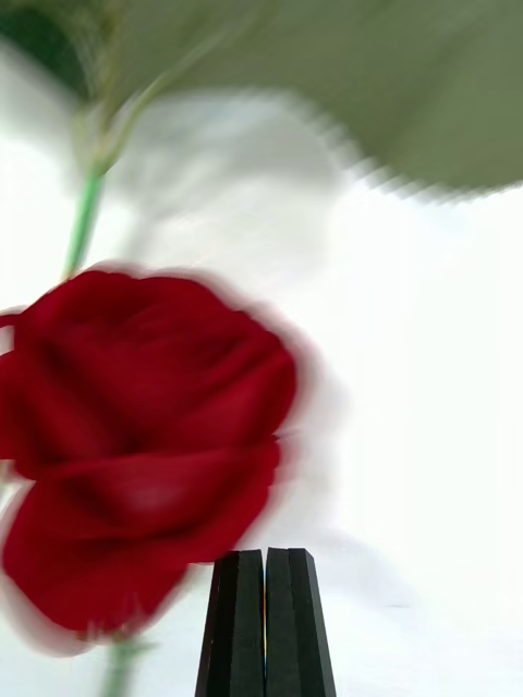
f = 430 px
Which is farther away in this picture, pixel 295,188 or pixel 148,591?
Pixel 295,188 is further away.
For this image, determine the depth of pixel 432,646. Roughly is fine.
143 millimeters or so.
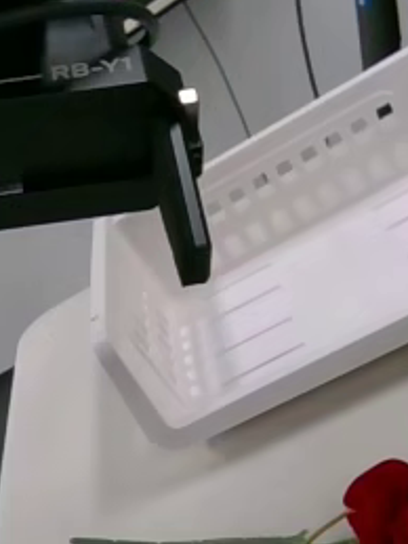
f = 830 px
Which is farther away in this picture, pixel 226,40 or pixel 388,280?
Pixel 226,40 is further away.
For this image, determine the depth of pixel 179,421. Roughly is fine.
601 millimeters or so.
